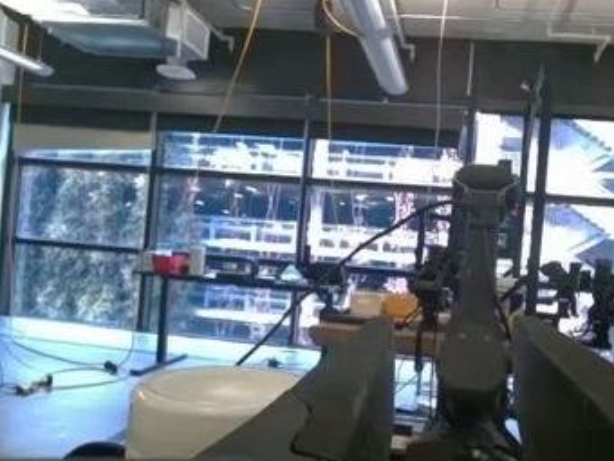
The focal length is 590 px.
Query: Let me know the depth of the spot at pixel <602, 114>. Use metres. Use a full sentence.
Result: The spot at pixel <602, 114> has a depth from the camera of 4.26 metres.
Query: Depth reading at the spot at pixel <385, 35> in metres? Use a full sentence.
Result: The spot at pixel <385, 35> appears at a camera distance of 3.83 metres.
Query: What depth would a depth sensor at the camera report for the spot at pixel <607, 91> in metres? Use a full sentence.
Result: From the lens, the spot at pixel <607, 91> is about 4.27 metres away.
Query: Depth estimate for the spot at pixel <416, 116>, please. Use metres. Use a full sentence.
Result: The range from the camera to the spot at pixel <416, 116> is 4.70 metres.
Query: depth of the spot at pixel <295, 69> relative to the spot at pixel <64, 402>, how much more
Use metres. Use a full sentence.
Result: Seen from the camera, the spot at pixel <295, 69> lies further off than the spot at pixel <64, 402> by about 1.21 metres.
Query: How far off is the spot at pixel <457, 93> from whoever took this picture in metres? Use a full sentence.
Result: The distance from the camera to the spot at pixel <457, 93> is 4.62 metres.
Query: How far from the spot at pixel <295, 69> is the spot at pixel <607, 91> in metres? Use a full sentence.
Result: The straight-line distance between the spot at pixel <607, 91> and the spot at pixel <295, 69> is 2.55 metres.
